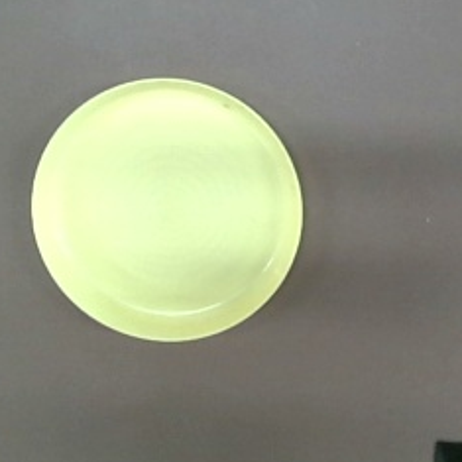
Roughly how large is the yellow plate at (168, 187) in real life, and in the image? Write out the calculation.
Physical size ≈ 18.7 cm
Opposite edges: (32, 210), (301, 210)
Apparent size = 301 - 32 = 269 px
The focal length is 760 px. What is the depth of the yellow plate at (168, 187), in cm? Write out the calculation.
Distance = focal length × physical size / apparent size = 760 × 18.7 / 269 = 52.8 cm
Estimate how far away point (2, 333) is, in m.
0.56
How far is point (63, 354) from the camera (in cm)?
56.1
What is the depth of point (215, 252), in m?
0.54
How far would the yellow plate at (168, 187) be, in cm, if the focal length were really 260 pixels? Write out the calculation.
Distance = focal length × physical size / apparent size = 260 × 18.7 / 269 = 18.1 cm
